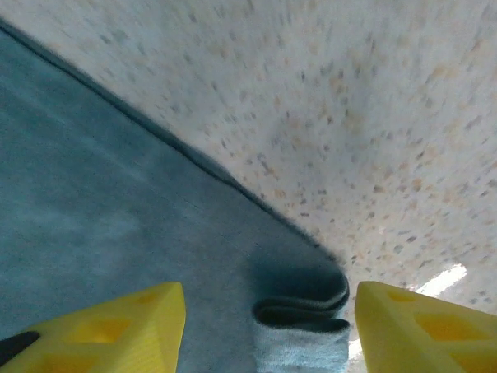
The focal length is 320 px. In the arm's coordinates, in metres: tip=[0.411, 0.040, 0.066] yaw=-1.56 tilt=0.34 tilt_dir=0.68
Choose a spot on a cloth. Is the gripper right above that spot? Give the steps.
Cloth: pixel (299, 307)
Going straight down, the gripper lands at: (291, 240)
Offset right in the image ~ 0.005 m
Offset up in the image ~ -0.027 m
Image right, in the arm's axes = (cos(yaw), sin(yaw)) = (cos(-1.56), sin(-1.56)) = (0.011, -1.000)
Image up, in the arm's axes = (-sin(yaw), cos(yaw)) = (1.000, 0.011)
Move = offset right * image right + offset up * image up = 0.005 * (0.011, -1.000) + (-0.027) * (1.000, 0.011) = (-0.027, -0.005) m
Target = tip + move = (0.411, 0.040) + (-0.027, -0.005) = (0.384, 0.035) m
Length of the move = sqrt((-0.027)**2 + (-0.005)**2) = 0.027 m
Lined up (within 0.02 m)? 0.027 >= 0.02, so no
